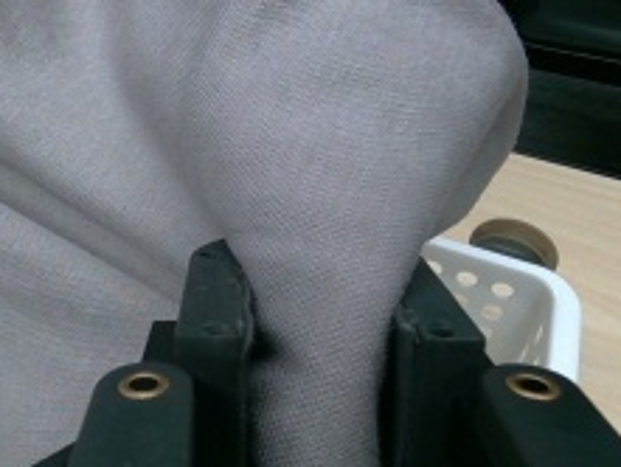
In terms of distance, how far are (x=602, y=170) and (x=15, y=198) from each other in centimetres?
138.6

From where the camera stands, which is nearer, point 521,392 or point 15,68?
point 521,392

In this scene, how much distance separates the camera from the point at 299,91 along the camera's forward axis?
8.6 cm

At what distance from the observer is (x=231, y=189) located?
0.290 feet

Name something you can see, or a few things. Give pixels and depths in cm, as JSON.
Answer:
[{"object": "grey cloth", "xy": [116, 147], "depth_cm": 11.5}]

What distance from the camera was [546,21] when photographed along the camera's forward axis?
0.936 metres

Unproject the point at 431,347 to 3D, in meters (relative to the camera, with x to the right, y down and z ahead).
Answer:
(0.014, 0.014, 0.076)

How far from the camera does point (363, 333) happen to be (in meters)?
0.083

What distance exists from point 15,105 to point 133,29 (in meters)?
0.029

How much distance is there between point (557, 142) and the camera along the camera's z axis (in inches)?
54.83

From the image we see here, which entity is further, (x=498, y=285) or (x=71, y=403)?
(x=498, y=285)

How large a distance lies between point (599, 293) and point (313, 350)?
1.036 feet

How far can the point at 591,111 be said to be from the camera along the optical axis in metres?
1.461

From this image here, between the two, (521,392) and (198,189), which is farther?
(198,189)

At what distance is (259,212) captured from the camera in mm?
86

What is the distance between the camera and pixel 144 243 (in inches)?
4.23

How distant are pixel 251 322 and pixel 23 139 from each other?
69 mm

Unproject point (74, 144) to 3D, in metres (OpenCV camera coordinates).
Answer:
(-0.047, -0.017, 0.116)
